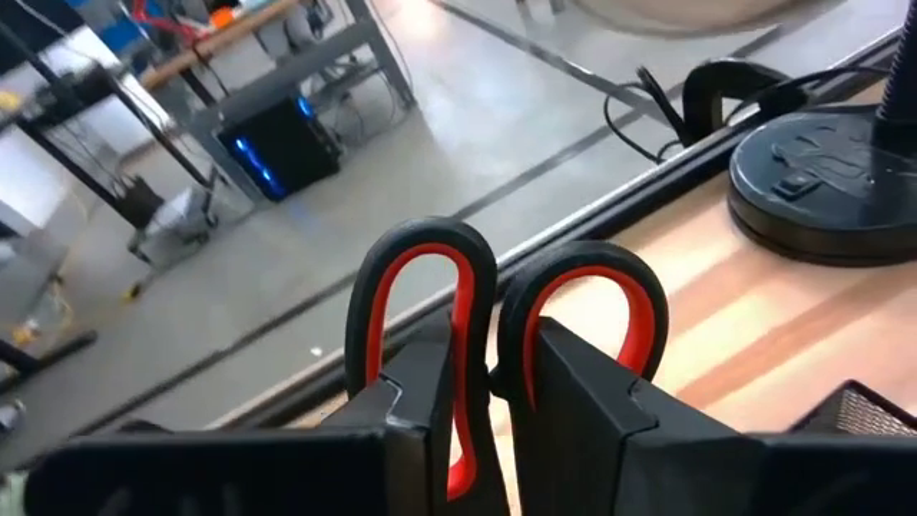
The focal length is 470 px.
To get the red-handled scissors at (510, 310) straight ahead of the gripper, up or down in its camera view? Up.
